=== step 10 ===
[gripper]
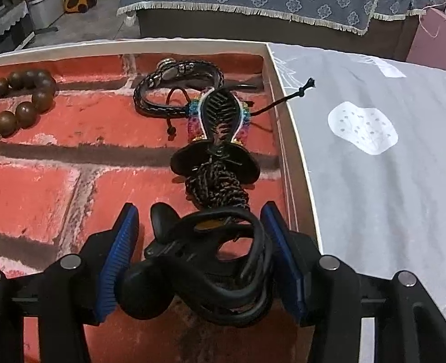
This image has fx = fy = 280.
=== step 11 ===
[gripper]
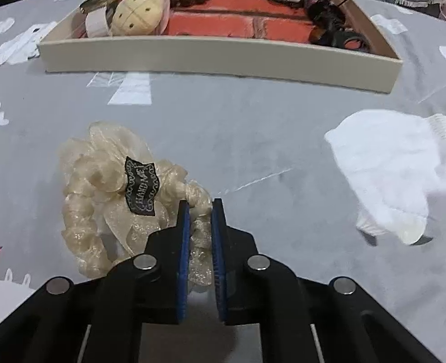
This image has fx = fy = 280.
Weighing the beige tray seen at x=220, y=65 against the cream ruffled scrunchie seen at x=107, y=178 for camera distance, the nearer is the cream ruffled scrunchie.
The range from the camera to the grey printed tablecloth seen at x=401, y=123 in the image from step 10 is 20.0 cm.
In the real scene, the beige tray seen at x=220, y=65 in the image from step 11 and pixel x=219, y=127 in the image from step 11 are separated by 6.0 cm, point to point.
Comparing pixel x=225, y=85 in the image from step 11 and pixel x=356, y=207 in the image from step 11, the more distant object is pixel x=225, y=85 in the image from step 11.
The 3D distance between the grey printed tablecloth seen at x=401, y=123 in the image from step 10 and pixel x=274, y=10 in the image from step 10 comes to 123.3 cm.
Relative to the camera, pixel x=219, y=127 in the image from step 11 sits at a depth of 18.3 cm.
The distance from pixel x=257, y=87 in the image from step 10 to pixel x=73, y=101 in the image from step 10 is 15.6 cm.
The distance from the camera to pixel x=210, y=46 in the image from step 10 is 21.2 cm.
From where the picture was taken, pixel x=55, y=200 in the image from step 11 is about 14.6 cm away.
